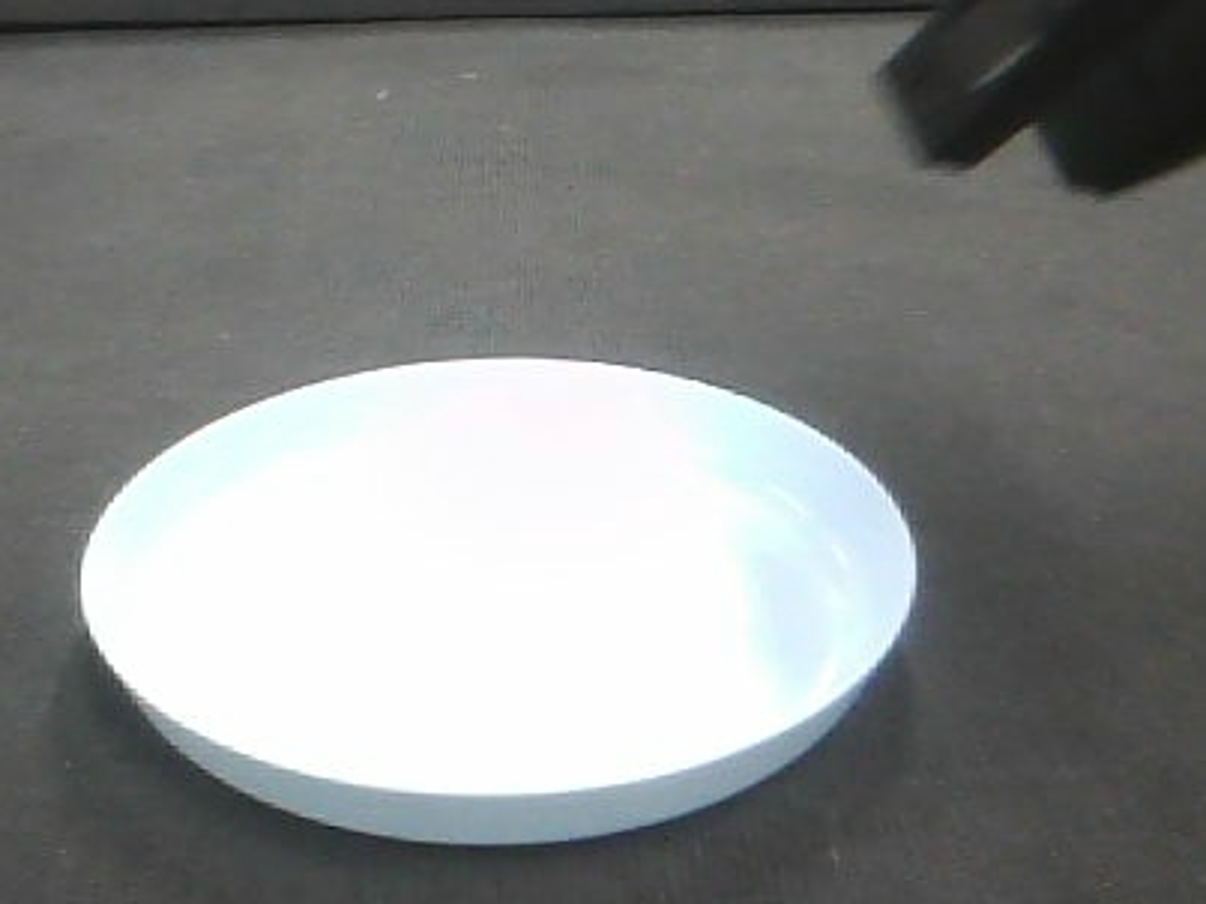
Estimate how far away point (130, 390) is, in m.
0.46
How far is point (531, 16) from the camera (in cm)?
99.9
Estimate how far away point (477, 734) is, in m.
0.29
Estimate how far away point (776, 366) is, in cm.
47.0
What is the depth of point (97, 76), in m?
0.90
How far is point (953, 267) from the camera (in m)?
0.55
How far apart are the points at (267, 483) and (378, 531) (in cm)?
3.9
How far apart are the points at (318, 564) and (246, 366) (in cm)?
13.8
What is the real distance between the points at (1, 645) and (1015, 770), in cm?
22.0
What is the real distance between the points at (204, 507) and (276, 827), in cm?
11.4
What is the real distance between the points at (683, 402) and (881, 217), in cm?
24.4
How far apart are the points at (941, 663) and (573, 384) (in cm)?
13.7
